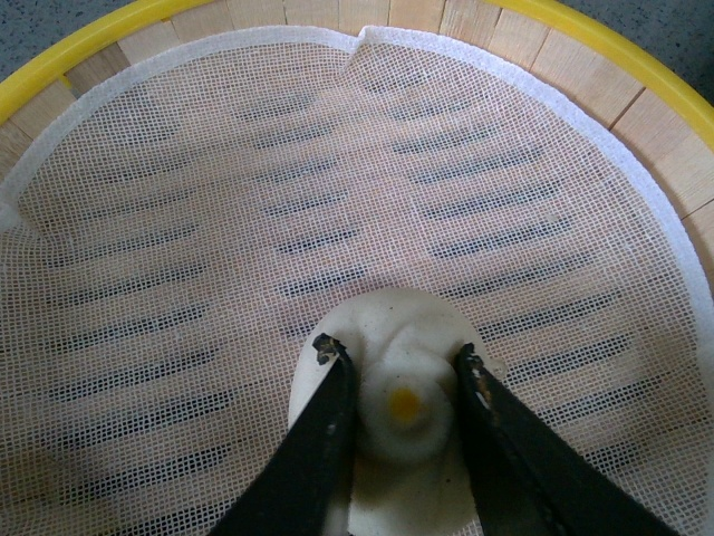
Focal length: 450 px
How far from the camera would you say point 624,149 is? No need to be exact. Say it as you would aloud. fourteen centimetres
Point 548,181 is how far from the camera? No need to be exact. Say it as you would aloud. fifteen centimetres
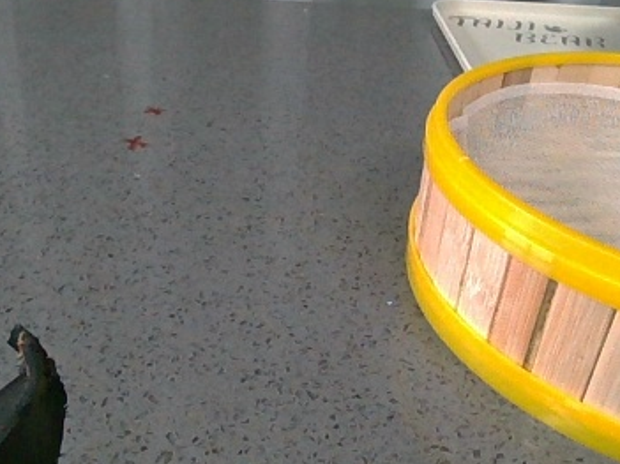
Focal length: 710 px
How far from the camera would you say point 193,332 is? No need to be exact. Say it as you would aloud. twenty-six centimetres
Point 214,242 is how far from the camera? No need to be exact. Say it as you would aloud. thirty-one centimetres
